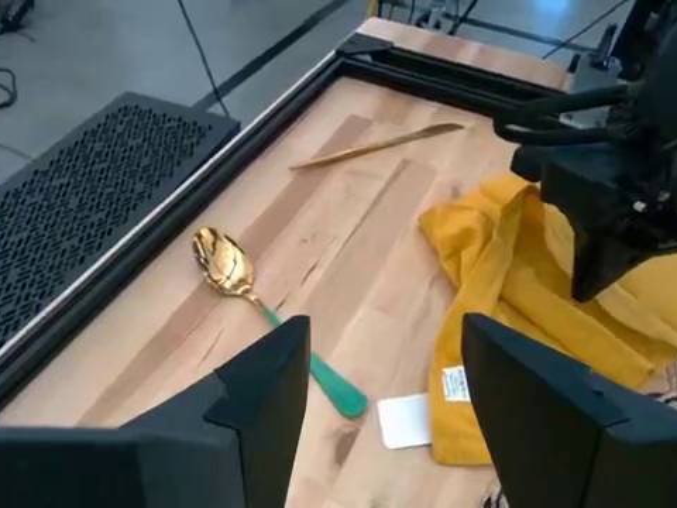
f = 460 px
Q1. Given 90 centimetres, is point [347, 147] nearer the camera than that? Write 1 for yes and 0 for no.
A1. 1

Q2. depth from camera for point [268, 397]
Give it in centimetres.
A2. About 6.9 centimetres from the camera.

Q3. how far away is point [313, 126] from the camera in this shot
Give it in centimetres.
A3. Roughly 53.8 centimetres.

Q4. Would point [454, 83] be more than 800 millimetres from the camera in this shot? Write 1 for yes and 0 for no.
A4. 0

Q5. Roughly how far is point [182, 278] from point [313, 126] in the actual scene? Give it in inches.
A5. 9.7 inches or so.

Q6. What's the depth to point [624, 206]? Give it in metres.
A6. Maybe 0.262 metres.

